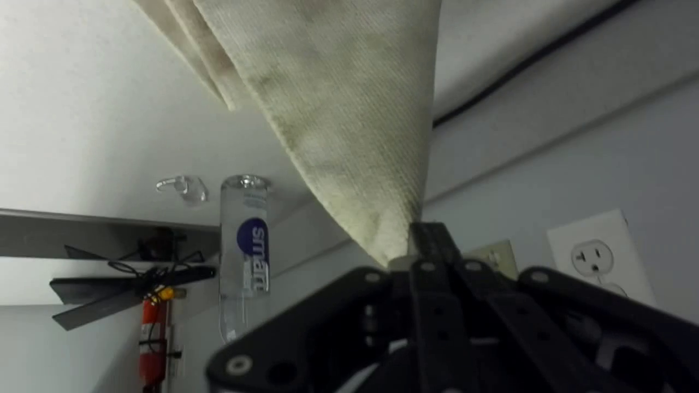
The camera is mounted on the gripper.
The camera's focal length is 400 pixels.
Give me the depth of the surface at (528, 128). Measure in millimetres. 452 millimetres.
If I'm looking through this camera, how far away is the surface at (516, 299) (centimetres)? 10.2 centimetres.
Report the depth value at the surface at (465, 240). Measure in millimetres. 496 millimetres.
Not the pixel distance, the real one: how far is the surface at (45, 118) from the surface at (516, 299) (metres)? 0.518 metres.
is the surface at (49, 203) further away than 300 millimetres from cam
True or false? True.
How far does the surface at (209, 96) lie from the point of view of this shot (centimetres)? 43.4 centimetres.
